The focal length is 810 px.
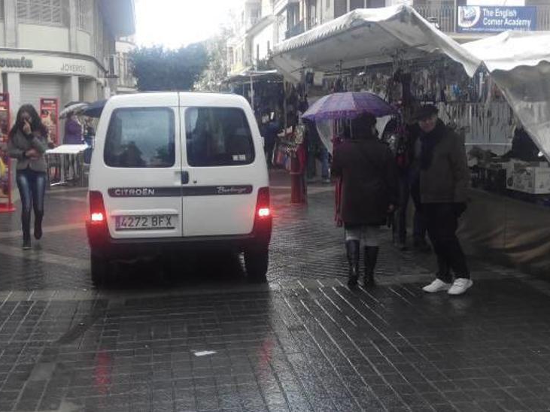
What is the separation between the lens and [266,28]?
63997mm

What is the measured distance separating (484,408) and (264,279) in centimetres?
370

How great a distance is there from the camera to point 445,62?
9.54m

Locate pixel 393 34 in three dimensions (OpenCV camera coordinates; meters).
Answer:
(1.24, -1.81, 8.54)

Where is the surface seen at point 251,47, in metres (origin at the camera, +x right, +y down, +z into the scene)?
(-2.11, -14.34, 73.36)

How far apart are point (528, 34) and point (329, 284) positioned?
3068mm

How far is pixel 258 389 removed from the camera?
4984mm

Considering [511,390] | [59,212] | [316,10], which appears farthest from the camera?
[316,10]

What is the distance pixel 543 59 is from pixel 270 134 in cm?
1461

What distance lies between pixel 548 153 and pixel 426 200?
1.18m

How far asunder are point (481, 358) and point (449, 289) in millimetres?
1898

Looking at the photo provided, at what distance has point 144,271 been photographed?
8705 millimetres

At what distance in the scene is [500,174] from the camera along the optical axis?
28.6ft

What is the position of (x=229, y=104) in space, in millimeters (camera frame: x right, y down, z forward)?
(-440, -969, 7758)

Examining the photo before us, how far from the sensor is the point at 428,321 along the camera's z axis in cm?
650

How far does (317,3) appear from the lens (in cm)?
4237

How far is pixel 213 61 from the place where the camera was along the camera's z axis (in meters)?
63.5

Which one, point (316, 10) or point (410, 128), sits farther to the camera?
point (316, 10)

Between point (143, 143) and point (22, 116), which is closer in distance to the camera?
point (143, 143)

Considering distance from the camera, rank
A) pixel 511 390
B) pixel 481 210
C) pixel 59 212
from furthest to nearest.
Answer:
pixel 59 212
pixel 481 210
pixel 511 390

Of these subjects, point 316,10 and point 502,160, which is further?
point 316,10

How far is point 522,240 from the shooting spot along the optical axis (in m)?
8.05

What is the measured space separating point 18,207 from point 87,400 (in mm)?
10699
